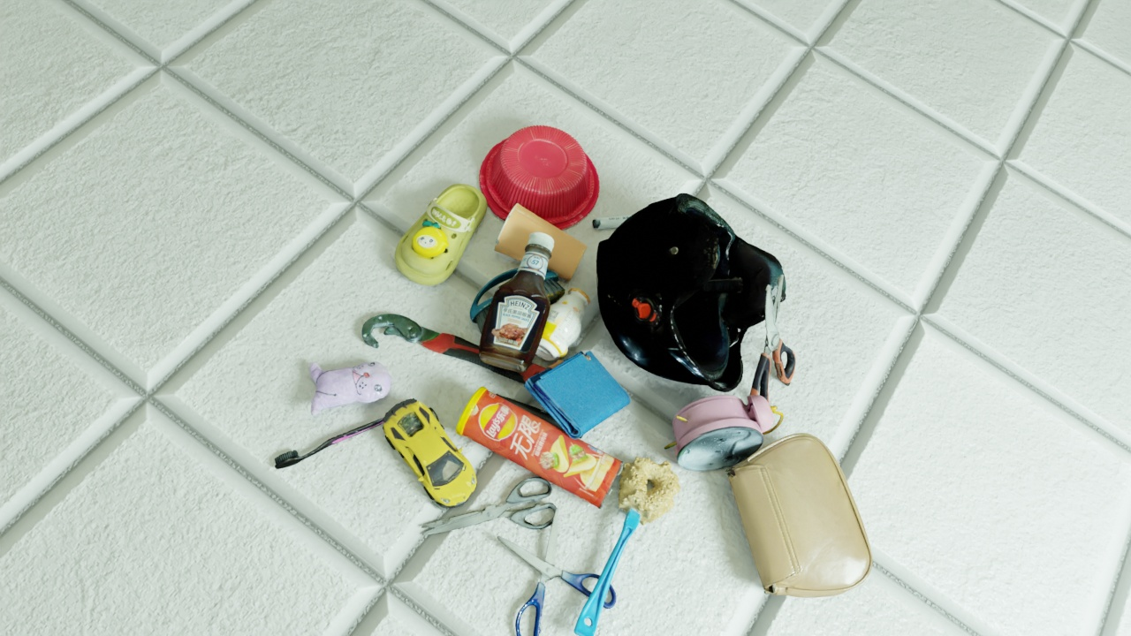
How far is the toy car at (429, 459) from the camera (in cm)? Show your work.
Edges: (395, 405), (466, 500)
Real size across the line of sight ~ 15.4 cm
Apparent size = sqrt((466 - 395)**2 + (500 - 405)**2) = 119 px
Focal length ~ 810 px
Depth = focal length * real size / apparent size = 810 * 15.4 / 119 = 104.8 cm
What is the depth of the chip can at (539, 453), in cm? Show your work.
Edges: (465, 406), (610, 485)
Real size across the line of sight ~ 21.7 cm
Apparent size = sqrt((610 - 465)**2 + (485 - 406)**2) = 165 px
Depth = focal length * real size / apparent size = 810 * 21.7 / 165 = 106.5 cm
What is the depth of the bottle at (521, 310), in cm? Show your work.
Edges: (546, 233), (499, 368)
Real size across the line of sight ~ 19.4 cm
Apparent size = sqrt((546 - 499)**2 + (368 - 233)**2) = 143 px
Depth = focal length * real size / apparent size = 810 * 19.4 / 143 = 109.9 cm
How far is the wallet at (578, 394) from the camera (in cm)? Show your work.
Edges: (546, 369), (595, 427)
Real size across the line of sight ~ 10.2 cm
Apparent size = sqrt((595 - 546)**2 + (427 - 369)**2) = 76 px
Depth = focal length * real size / apparent size = 810 * 10.2 / 76 = 108.7 cm
